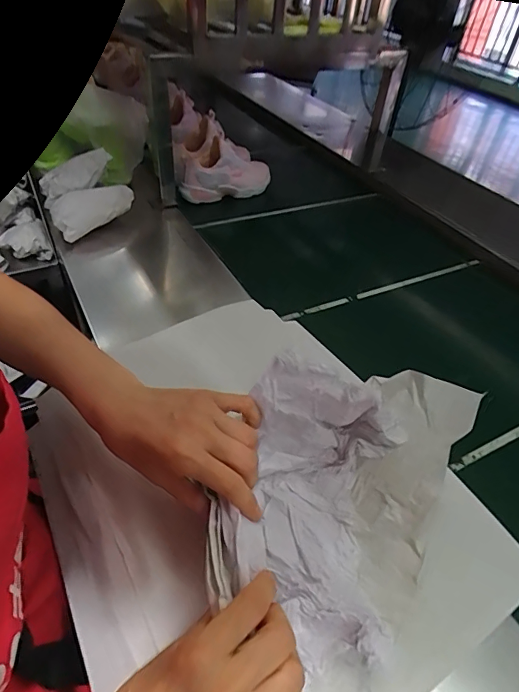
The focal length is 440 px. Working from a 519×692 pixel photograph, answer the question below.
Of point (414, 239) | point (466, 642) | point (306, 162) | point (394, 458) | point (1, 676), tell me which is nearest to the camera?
point (1, 676)

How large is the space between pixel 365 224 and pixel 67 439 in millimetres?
979

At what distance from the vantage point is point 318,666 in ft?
0.91

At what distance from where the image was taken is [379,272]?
3.970ft

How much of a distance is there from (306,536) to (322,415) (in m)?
0.09

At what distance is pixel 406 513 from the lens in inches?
13.55

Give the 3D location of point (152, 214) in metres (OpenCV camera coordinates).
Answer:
(-0.215, -0.264, 0.883)

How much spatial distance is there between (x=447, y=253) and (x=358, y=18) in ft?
1.71

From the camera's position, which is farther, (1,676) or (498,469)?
(498,469)

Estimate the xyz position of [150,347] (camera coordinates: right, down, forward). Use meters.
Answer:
(-0.117, 0.002, 0.473)

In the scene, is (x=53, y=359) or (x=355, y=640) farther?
(x=53, y=359)

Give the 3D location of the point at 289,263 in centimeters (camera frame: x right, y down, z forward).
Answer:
(9.1, -25.1, 134.5)

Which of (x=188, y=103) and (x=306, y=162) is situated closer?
(x=188, y=103)

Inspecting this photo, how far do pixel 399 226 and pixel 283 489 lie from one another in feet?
2.87

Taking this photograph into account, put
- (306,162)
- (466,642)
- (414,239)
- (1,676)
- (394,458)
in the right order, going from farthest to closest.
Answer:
(306,162)
(414,239)
(394,458)
(466,642)
(1,676)

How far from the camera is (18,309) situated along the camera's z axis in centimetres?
40.5

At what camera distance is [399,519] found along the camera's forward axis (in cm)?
34.6

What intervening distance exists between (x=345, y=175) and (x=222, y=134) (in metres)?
0.37

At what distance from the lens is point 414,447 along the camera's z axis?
1.192ft

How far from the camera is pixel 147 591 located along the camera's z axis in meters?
0.32

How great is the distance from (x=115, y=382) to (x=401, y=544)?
0.839 ft

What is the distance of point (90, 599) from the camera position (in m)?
0.34

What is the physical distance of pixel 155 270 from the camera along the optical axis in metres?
0.75
